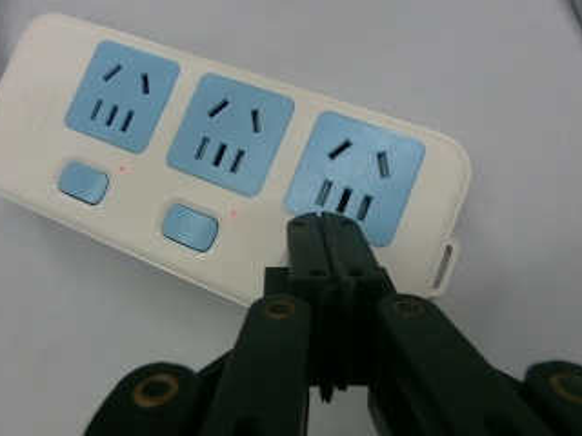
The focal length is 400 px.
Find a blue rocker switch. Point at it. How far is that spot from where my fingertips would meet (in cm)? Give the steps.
Where the fingertips would meet: pixel (321, 244), depth ~ 11.4 cm
Blue rocker switch: pixel (84, 182), depth ~ 13.4 cm
Ahead = object depth - fingertip depth = 13.4 - 11.4 = 2.0 cm
Right of the fingertips ~ -7.9 cm
Down from the fingertips ~ -2.0 cm
Total distance = sqrt(ahead**2 + right**2 + down**2) = sqrt(2.0**2 + (-7.9)**2 + (-2.0)**2) = 8.4 cm
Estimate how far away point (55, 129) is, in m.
0.139
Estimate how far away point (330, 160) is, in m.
0.121
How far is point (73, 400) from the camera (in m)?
0.154
